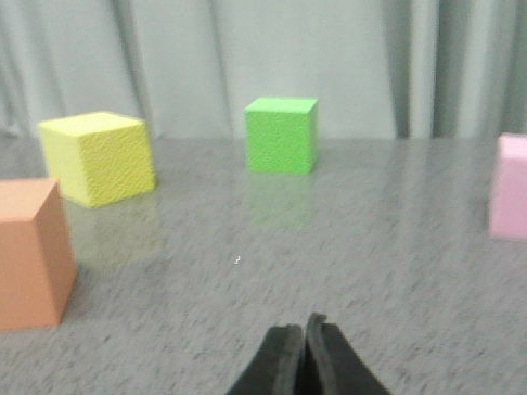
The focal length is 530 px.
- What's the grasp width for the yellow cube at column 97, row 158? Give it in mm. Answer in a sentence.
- The width of the yellow cube at column 97, row 158 is 87 mm.
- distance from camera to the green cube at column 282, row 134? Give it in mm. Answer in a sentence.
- In camera coordinates, the green cube at column 282, row 134 has a depth of 493 mm.
